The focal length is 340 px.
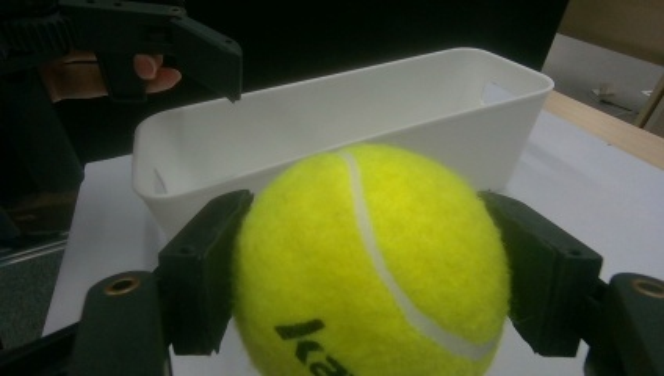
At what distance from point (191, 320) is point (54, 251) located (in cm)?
144.6

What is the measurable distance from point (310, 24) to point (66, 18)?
87.7 cm

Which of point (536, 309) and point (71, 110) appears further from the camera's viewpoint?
point (71, 110)

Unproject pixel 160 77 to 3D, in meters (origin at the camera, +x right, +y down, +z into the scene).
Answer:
(-0.089, -0.057, 0.177)

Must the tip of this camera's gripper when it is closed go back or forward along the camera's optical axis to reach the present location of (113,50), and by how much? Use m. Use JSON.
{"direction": "forward", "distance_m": 0.042}

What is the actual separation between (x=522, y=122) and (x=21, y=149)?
304 mm

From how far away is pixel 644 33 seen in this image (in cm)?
130.7

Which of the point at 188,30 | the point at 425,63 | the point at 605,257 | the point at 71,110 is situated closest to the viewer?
the point at 188,30

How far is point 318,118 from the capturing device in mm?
276

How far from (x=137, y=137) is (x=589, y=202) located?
1.131ft

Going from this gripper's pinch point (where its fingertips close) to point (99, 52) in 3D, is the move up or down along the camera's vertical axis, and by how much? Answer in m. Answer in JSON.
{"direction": "up", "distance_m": 0.068}

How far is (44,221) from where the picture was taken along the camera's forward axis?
3.936 ft

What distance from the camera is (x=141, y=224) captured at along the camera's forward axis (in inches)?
11.21

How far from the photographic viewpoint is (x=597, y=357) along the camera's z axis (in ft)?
0.206

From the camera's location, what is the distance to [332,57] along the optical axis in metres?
1.007

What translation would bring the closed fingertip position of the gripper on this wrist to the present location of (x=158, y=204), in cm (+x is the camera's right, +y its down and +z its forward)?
(-9.3, 0.2, 5.4)

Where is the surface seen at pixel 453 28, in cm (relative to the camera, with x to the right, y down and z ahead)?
(38.8, -50.5, 107.8)

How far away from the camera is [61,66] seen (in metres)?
0.173

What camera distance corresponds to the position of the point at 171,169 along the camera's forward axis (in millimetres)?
238

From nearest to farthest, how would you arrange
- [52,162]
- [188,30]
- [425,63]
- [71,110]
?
1. [188,30]
2. [52,162]
3. [425,63]
4. [71,110]

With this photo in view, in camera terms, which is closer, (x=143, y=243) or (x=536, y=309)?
(x=536, y=309)

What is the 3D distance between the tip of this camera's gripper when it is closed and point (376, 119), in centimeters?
20.0

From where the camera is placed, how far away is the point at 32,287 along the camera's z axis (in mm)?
1057

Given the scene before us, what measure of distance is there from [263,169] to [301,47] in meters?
0.877

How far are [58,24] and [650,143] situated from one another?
0.527m

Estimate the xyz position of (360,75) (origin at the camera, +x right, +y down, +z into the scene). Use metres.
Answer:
(0.024, -0.090, 0.273)
